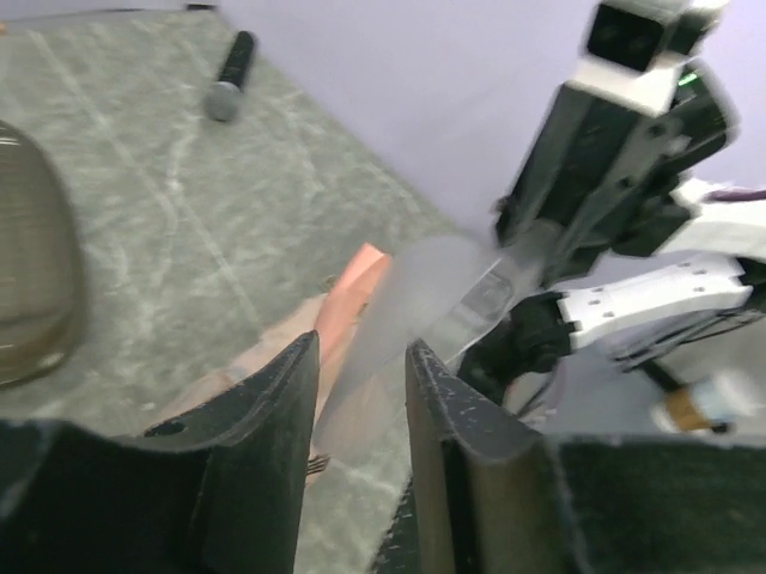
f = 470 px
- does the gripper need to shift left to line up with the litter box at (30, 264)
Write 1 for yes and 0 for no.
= 1
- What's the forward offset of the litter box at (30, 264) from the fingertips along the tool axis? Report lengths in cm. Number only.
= 15.8
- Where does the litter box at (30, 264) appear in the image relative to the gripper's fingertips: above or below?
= above
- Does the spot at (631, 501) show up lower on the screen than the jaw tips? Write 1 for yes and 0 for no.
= 1
